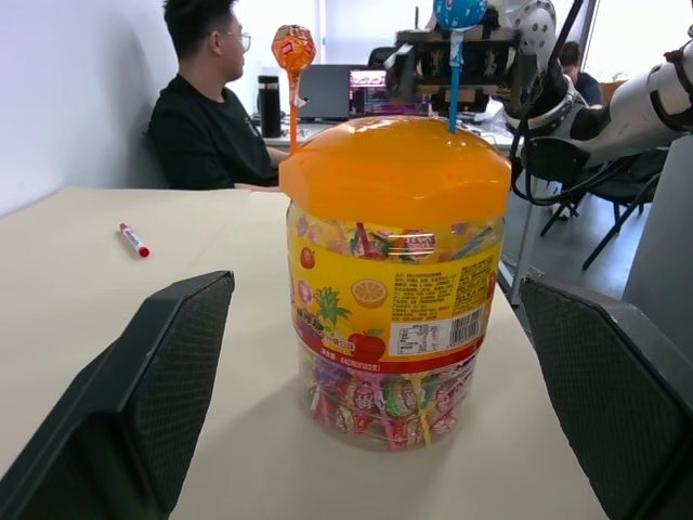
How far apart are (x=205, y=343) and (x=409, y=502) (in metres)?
0.20

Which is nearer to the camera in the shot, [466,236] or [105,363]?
[105,363]

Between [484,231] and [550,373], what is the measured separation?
12.1cm

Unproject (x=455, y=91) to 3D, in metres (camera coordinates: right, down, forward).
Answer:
(0.054, -0.085, 0.211)

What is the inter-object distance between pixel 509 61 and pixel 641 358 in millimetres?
233

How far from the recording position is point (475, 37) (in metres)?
0.24

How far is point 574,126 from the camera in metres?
0.41

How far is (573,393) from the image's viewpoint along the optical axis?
0.08 meters

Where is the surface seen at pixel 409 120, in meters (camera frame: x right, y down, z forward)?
(0.033, -0.073, 0.219)

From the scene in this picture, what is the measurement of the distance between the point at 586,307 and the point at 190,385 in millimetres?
71

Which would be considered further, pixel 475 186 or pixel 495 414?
pixel 495 414

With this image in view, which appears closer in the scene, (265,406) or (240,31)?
(265,406)

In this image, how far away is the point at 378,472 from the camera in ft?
0.82

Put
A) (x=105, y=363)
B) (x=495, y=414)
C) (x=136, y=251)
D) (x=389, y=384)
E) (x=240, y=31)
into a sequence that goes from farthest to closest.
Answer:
1. (x=240, y=31)
2. (x=136, y=251)
3. (x=495, y=414)
4. (x=389, y=384)
5. (x=105, y=363)

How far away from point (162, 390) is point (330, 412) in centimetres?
20.7

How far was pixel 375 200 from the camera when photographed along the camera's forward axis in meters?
0.18

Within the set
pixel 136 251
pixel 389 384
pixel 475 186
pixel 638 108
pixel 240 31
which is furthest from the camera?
pixel 240 31

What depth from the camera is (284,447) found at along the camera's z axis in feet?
0.87

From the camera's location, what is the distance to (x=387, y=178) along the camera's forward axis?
18.2 centimetres

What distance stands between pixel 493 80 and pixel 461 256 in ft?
0.41

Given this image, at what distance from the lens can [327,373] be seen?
0.24 meters

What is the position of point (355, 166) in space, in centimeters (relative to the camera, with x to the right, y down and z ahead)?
(0.4, -4.2, 18.8)

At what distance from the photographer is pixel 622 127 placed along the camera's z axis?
383 mm
